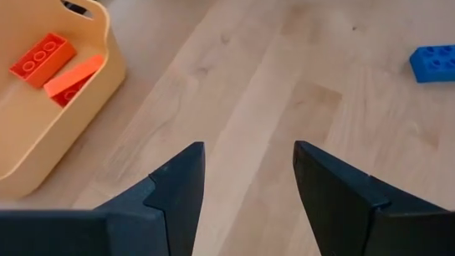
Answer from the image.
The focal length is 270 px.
Determine if the orange-red block at (52, 52) sits right or left of the blue studded plastic brick at (444, 64) in the picture. Left
Please indicate whether the gripper jaws are to the right or left of the orange tray at (17, 132) in the image. Right
Considering only the image's vertical axis, to reach the blue studded plastic brick at (444, 64), which way does the orange tray at (17, 132) need to move? Up
What vertical direction in the picture is the orange tray at (17, 132) from the orange-red block at (52, 52), up or down? Down
If the camera-carrying gripper advances 40 centimeters, do the fingertips stop short of the point even with the blue studded plastic brick at (444, 64)? (yes/no) No
